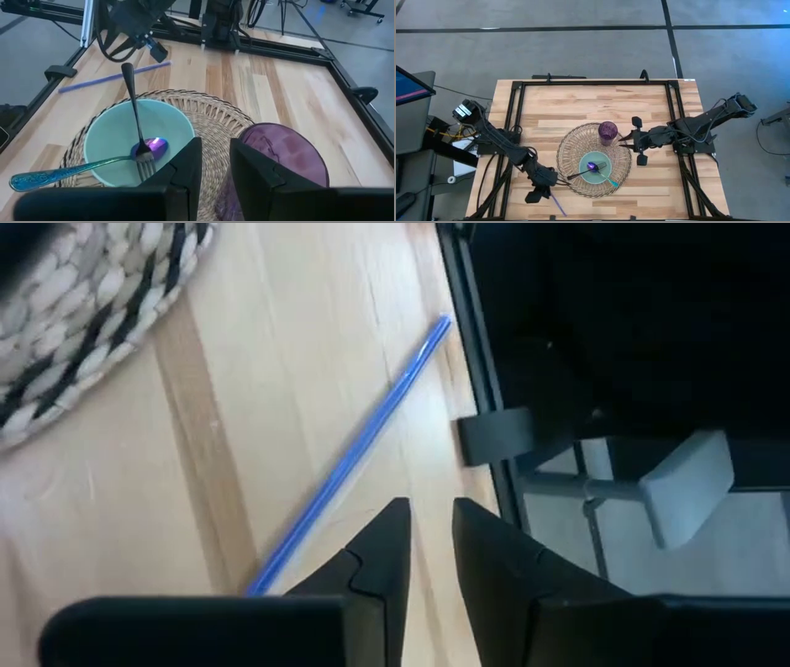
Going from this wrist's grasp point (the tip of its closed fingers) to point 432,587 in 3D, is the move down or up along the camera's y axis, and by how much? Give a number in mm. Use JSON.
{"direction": "down", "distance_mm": 46}

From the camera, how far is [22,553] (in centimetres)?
10.7

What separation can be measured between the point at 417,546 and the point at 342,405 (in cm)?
7.3

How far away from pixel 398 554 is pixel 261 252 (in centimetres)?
13.9

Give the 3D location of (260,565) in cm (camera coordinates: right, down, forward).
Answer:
(-4.9, 4.2, 14.3)

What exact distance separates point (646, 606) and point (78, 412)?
144 millimetres

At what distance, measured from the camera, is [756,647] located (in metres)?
0.036

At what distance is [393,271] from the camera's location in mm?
196

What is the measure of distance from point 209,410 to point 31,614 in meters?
0.074

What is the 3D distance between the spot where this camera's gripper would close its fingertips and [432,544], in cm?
8.6

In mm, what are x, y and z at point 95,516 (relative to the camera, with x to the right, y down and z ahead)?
(-89, 20, 117)

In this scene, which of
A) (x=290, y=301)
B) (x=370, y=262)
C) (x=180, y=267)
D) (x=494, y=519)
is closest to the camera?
(x=494, y=519)

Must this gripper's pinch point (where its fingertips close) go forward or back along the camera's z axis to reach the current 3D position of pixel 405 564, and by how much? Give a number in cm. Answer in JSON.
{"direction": "back", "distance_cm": 2.6}

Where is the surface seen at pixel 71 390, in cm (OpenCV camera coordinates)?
(-9.4, -1.7, 11.3)

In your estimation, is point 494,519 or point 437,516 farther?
point 437,516

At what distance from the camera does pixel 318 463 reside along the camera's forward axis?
0.528ft

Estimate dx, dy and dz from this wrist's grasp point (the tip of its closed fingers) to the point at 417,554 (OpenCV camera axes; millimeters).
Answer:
(-1, 30, 75)

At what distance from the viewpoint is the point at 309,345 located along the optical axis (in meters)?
0.164

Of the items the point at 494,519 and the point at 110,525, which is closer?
the point at 494,519

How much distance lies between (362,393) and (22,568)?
0.408ft

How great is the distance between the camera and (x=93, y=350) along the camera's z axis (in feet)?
0.385

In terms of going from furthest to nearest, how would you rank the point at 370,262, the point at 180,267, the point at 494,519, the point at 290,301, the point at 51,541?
the point at 370,262
the point at 290,301
the point at 180,267
the point at 51,541
the point at 494,519

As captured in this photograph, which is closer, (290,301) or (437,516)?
(290,301)

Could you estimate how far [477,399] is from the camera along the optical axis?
218 mm

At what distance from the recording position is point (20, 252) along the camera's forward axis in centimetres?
11.0

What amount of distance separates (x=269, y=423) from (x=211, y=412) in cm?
2.1

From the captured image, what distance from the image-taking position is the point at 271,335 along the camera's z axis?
15.5cm
